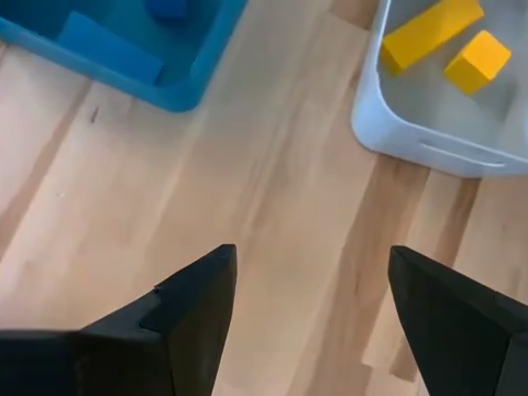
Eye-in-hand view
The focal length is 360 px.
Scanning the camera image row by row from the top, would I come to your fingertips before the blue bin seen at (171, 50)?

No.

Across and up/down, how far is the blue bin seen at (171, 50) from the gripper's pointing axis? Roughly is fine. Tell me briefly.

Move 100 millimeters to the left and 72 millimeters up.

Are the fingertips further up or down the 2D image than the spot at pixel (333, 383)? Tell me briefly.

In the 2D image, the fingertips appear further up.

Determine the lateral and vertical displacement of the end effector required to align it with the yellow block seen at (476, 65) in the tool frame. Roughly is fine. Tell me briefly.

Move 133 millimeters to the right and 61 millimeters up.

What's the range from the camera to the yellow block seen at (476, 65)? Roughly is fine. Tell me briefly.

Around 268 millimeters.

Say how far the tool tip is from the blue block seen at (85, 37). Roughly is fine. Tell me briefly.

Around 241 millimeters, I'd say.

